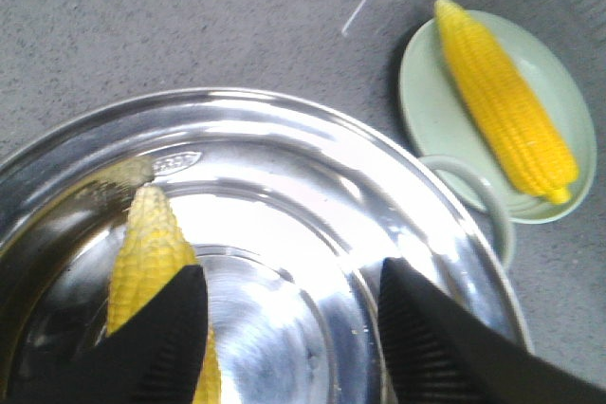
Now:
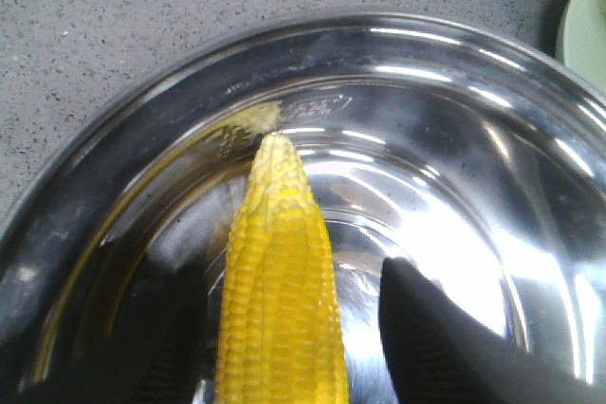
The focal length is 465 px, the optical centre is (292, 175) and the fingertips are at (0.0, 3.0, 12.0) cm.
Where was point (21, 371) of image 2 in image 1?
out of view
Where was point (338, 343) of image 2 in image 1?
[208, 356]
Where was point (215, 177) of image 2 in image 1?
[104, 226]
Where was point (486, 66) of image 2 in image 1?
[301, 123]
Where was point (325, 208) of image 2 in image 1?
[200, 245]
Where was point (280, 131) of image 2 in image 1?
[151, 182]
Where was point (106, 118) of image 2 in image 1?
out of view
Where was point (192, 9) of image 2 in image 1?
[78, 81]
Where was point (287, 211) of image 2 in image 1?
[158, 249]
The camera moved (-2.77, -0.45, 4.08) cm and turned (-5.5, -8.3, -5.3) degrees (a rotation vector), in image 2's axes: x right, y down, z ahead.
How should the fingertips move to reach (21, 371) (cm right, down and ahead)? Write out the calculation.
Match in image 1: out of view, so can't triangulate
Depth ≈ 11.7 cm
Right of the camera = (x − centre x) × depth ÷ focal length = (21 − 292) × 11.7 ÷ 465 = -6.8 cm
Down from the camera = (y − centre y) × depth ÷ focal length = (371 − 175) × 11.7 ÷ 465 = 4.9 cm
From the fingertips = (right, down, depth) − fingertips = (-6.8, 4.9, 11.7) − (0.0, 3.0, 12.0) = (-6.8, 1.9, -0.3) cm
Between the fingers? no
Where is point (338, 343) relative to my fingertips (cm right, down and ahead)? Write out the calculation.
Match in image 1: (208, 356)
Lens distortion: small
Corrected for the turn = (208, 356) rotated by (5.5, 8.3, 5.3) degrees = (264, 299)
Shift in x = 264 − 338 = -74 px
Pixels from centre = 264 − 292 = -28 px
Depth = (focal length × move right − pixels from centre × move ahead) ÷ shift = (465 × (-2.77) − (-28) × 4.08) ÷ (-74) = (-1288.05 − (-114.24)) ÷ (-74) = -1173.81 ÷ (-74) = 15.9 cm
Right of the camera = (x − centre x) × depth ÷ focal length = (338 − 292) × 15.9 ÷ 465 = 1.6 cm
Down from the camera = (y − centre y) × depth ÷ focal length = (343 − 175) × 15.9 ÷ 465 = 5.7 cm
From the fingertips = (right, down, depth) − fingertips = (1.6, 5.7, 15.9) − (0.0, 3.0, 12.0) = (1.6, 2.7, 3.9) cm
Between the fingers? no
